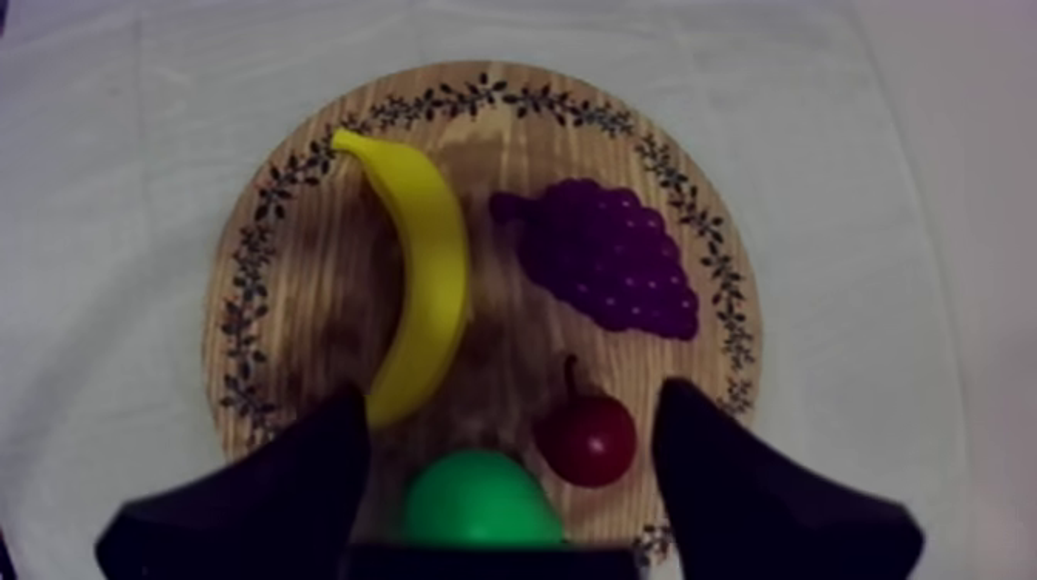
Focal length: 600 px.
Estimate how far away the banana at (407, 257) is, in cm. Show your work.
Real size: about 12.7 cm
Edges: (393, 141), (426, 400)
Size in pixels = sqrt((426 - 393)^2 + (400 - 141)^2) = 261 px
Depth = focal length * real size / size in pixels = 600 * 12.7 / 261 = 29.2 cm
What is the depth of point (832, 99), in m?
0.40
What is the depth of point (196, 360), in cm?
26.3
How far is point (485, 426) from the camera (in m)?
0.30
